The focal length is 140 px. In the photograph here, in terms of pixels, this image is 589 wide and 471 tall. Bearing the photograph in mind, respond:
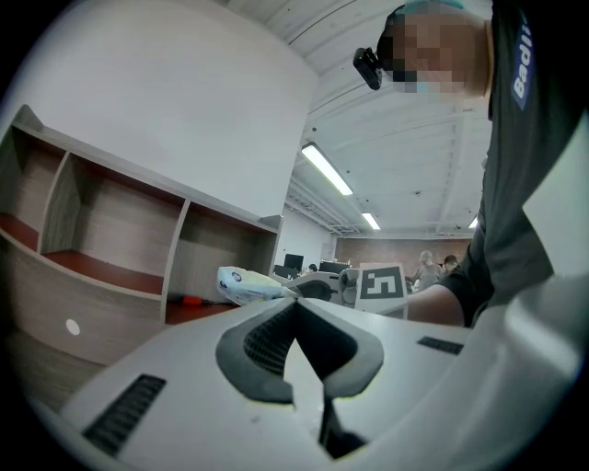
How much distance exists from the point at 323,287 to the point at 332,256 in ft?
17.45

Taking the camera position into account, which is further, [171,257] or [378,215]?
[378,215]

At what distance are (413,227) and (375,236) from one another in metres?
1.37

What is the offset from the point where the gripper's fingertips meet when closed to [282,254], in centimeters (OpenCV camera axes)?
(-36.4, 56.1, 398.6)

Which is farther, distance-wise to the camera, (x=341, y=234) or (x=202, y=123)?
(x=341, y=234)

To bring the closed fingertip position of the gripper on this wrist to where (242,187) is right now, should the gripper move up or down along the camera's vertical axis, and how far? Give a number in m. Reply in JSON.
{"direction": "up", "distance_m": 0.221}

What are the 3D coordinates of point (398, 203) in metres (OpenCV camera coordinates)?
(2.551, -0.746, 2.942)

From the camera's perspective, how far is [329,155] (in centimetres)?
217.0

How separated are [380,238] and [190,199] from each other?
217.89 inches

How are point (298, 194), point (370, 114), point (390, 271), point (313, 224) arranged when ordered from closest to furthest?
1. point (390, 271)
2. point (370, 114)
3. point (298, 194)
4. point (313, 224)

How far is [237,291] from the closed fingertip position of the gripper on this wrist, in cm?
13.7

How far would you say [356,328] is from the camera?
0.06 meters

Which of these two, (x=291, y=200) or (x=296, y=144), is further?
(x=291, y=200)

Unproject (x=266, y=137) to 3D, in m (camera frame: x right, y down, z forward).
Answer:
(-0.124, -0.422, 0.530)

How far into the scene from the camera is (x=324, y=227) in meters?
5.29

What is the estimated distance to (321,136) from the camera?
1816mm

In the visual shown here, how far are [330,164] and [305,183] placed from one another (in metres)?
1.43

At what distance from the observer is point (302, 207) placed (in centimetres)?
427.5

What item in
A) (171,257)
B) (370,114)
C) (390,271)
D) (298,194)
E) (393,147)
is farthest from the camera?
(298,194)

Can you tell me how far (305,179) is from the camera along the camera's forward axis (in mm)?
2970

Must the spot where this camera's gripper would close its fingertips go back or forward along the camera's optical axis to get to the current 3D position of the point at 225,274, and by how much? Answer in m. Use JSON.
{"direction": "forward", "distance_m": 0.101}

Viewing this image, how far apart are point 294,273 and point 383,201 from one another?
109.60 inches

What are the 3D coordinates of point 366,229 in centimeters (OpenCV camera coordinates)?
(269.4, -16.2, 487.2)

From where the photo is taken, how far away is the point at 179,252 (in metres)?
0.32

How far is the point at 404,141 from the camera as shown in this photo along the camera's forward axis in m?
1.42

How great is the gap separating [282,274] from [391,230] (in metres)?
4.03

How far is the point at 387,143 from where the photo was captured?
1.56 m
